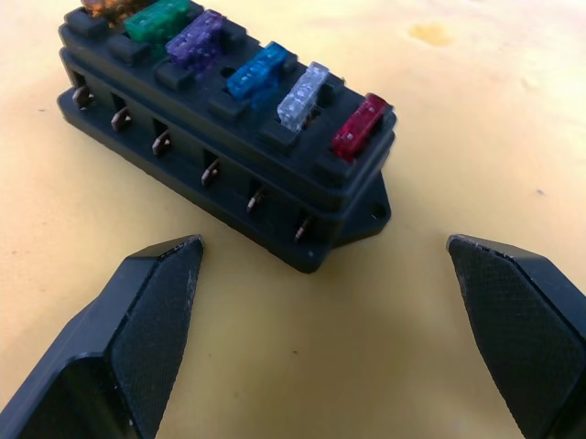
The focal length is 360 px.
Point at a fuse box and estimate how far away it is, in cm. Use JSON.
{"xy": [261, 136], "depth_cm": 8.5}
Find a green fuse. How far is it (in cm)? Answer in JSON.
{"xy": [157, 23], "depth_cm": 9.3}
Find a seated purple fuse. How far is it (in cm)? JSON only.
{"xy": [194, 49], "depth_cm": 9.0}
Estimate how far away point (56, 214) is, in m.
0.10
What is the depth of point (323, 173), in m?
0.08
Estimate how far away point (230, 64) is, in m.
0.10
